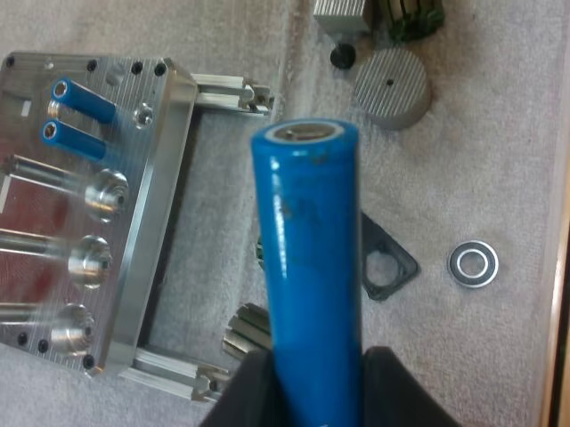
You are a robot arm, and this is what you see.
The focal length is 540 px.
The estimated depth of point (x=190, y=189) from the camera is 438 millimetres.
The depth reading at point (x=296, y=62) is 422 millimetres.
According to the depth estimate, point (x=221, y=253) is 418 millimetres from the camera.
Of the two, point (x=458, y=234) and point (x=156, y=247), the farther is point (x=156, y=247).
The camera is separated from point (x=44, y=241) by 412 millimetres.
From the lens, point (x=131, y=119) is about 402 millimetres away.
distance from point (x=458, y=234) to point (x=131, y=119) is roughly 247 millimetres
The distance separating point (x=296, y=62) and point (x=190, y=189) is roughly 130 millimetres.
